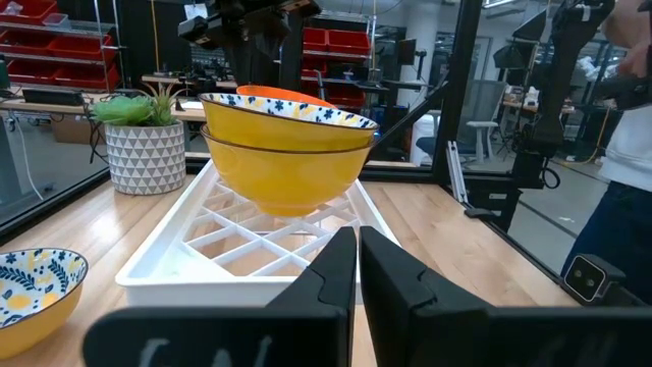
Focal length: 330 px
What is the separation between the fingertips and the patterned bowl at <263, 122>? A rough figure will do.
about 10 cm
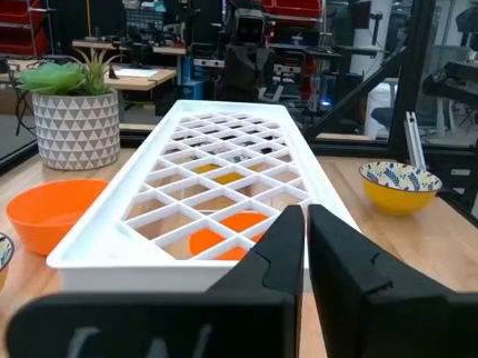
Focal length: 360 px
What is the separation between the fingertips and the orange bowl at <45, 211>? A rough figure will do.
about 43 cm
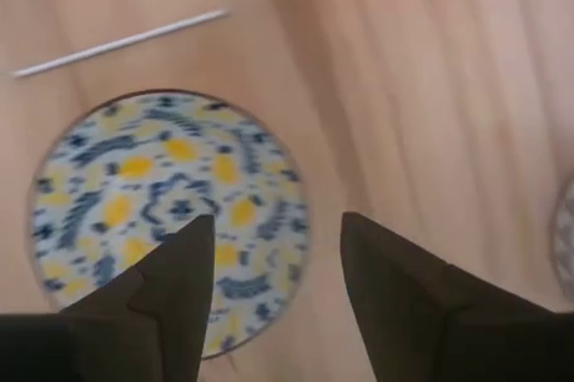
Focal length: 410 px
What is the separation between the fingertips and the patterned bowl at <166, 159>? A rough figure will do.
about 12 cm
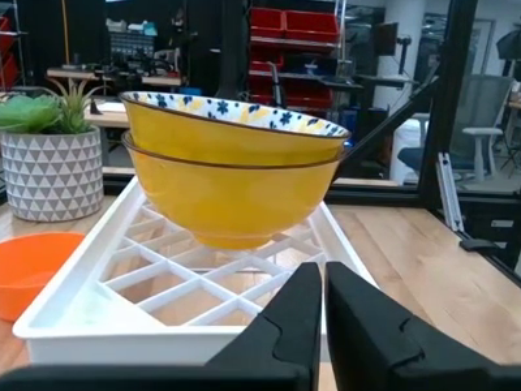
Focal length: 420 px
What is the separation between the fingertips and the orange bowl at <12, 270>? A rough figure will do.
about 43 cm
